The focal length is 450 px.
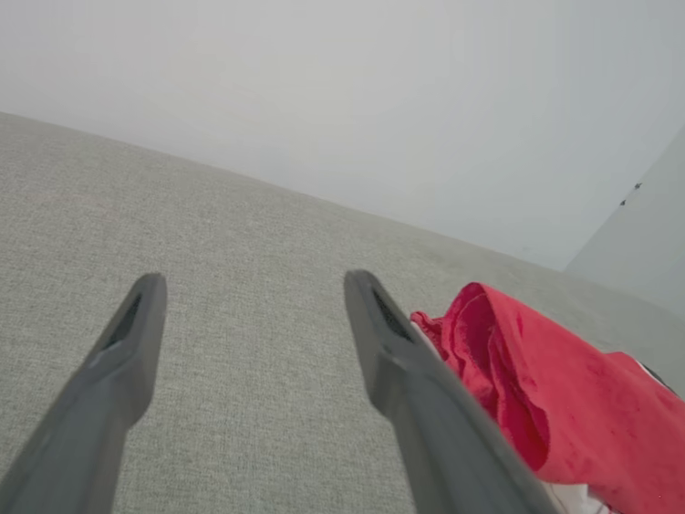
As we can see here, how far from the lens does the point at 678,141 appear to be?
82.2 centimetres

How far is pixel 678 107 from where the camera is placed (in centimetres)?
77.6

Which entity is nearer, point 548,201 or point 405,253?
point 405,253

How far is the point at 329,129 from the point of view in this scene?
2.204ft

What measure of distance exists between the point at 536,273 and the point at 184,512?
437 mm

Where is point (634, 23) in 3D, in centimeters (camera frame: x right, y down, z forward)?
(41.0, -33.1, 67.6)

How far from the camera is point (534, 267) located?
53.8cm

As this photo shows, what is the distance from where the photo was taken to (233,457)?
22.4 centimetres

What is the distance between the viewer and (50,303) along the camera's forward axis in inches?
9.31

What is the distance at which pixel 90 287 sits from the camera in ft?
0.848

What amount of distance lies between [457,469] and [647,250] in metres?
0.950

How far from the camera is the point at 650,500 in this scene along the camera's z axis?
276 mm

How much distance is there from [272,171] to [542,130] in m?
0.426

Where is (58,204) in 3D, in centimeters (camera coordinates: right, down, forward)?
(-21.3, -3.9, 30.7)

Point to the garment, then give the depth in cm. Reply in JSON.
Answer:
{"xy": [588, 422], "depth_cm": 26.8}

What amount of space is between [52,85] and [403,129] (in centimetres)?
51.3

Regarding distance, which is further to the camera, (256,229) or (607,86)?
(607,86)

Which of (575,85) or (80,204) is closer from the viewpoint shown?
(80,204)
